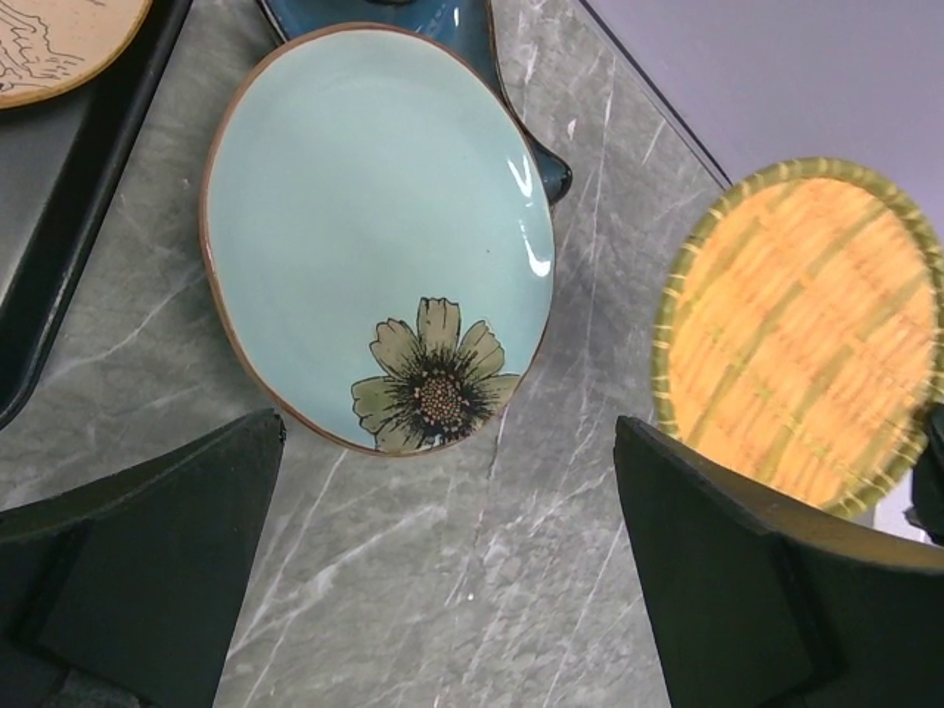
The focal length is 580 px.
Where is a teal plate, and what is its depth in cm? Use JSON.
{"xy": [376, 221], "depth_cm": 27.5}
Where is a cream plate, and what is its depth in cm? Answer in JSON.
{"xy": [59, 37], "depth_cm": 20.8}
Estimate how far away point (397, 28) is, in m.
0.260
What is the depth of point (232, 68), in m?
0.271
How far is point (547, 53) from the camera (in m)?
0.427
